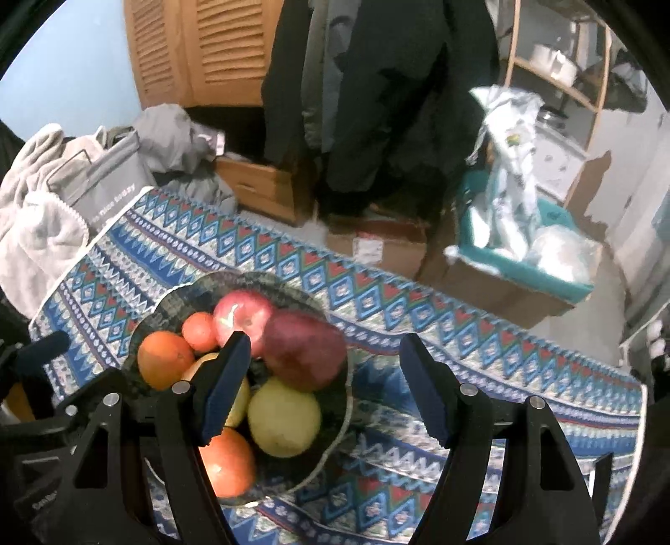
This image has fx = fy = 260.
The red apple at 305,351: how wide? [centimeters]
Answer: I'd estimate 6.6 centimeters.
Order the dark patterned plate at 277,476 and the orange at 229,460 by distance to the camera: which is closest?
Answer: The nearer one is the orange.
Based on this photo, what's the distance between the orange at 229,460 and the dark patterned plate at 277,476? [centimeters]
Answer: About 6.6 centimeters, straight-line.
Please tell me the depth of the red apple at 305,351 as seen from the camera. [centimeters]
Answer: Its depth is about 18.1 centimeters.
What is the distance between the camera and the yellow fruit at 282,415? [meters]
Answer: The depth is 0.175 meters.
